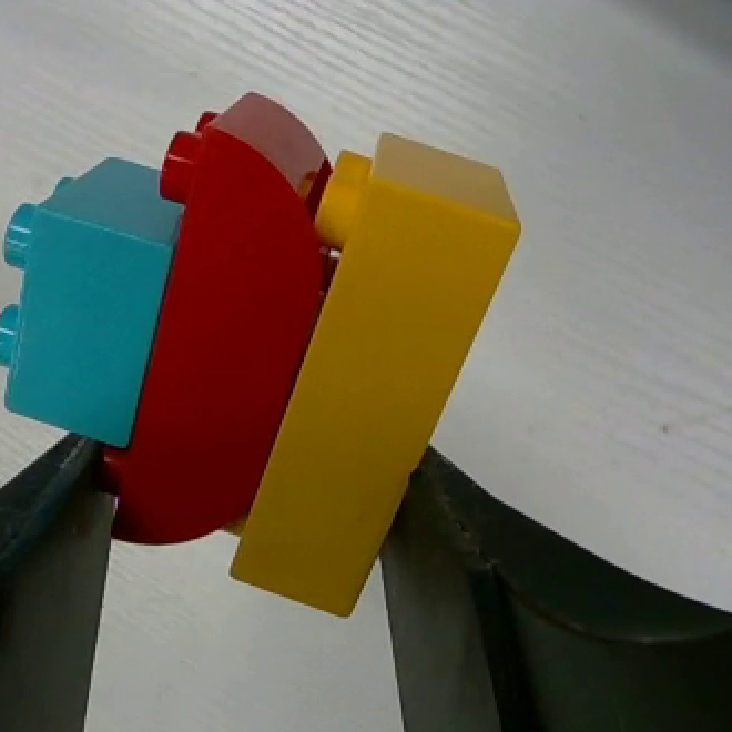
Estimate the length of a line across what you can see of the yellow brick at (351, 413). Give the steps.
Physical span: about 6.7 cm
Edge pixels: (288, 595), (443, 151)
Span in pixels = sqrt((443 - 288)^2 + (595 - 151)^2) = 470 px
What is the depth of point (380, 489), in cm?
11.9
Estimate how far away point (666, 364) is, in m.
0.242
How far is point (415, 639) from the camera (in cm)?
10.9
